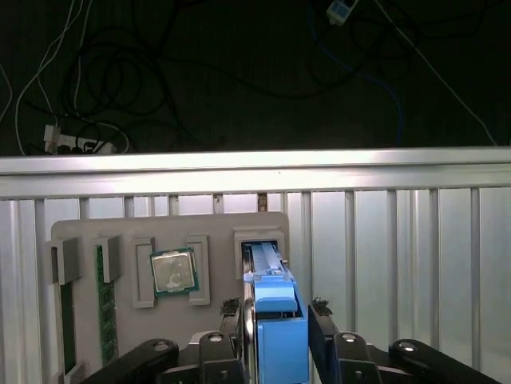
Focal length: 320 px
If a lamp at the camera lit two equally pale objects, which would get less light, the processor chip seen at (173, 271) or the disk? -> the processor chip
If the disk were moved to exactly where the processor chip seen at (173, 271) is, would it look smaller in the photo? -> yes
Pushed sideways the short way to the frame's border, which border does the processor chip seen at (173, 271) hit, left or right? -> left
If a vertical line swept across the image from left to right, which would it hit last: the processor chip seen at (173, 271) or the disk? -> the disk
